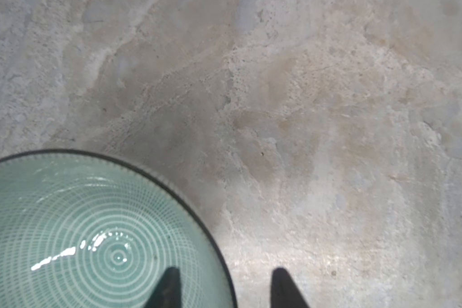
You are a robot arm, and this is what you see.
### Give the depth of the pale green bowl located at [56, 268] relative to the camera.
From the lens, the pale green bowl located at [56, 268] is about 14.4cm away.

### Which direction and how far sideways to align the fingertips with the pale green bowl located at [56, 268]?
The lateral shift required before the jaws line up with the pale green bowl located at [56, 268] is 8.1cm to the left.

